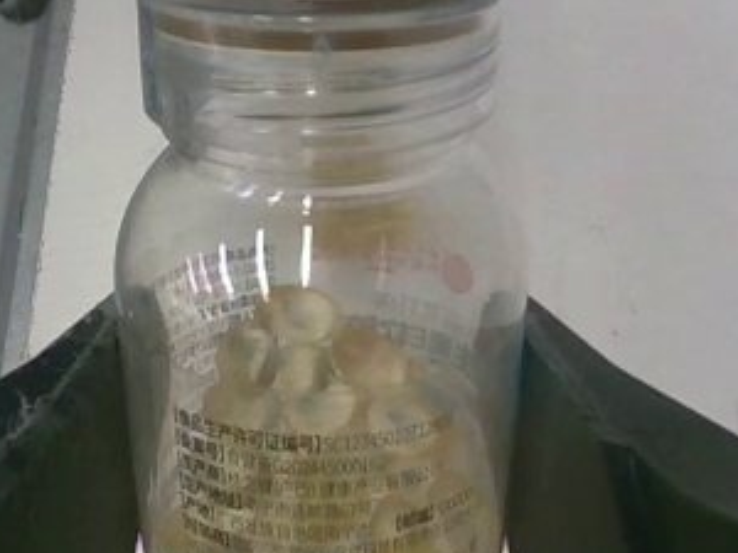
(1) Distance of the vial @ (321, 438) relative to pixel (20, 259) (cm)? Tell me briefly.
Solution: Estimated: 32.5 cm.
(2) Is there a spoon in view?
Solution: No, there isn't.
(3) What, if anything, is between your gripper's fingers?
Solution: A clear jar with printed text, partly filled with pale yellowish round pieces, is between the dark fingers.
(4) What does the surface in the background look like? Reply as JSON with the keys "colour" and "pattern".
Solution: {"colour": "white or light grey", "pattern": "plain"}
